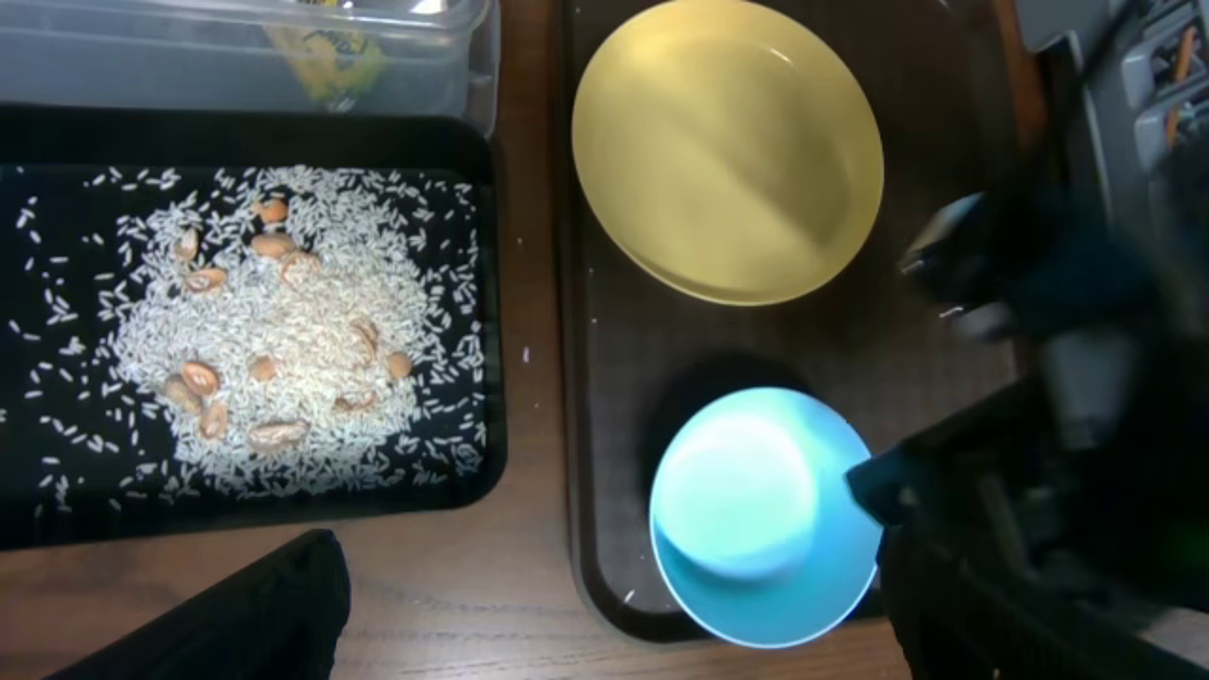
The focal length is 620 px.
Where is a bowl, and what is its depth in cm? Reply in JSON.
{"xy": [767, 514], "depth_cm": 32.7}
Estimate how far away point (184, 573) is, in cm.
27.9
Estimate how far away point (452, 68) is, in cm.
27.6
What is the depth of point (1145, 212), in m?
0.356
